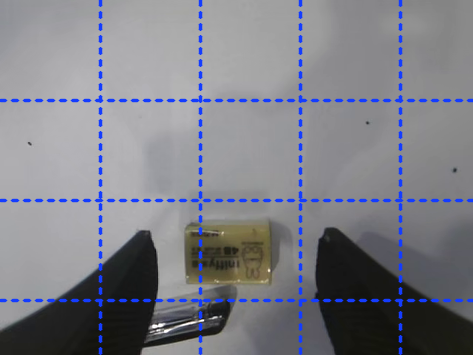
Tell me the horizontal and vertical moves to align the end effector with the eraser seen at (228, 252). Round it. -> 0cm to the left; 1cm down
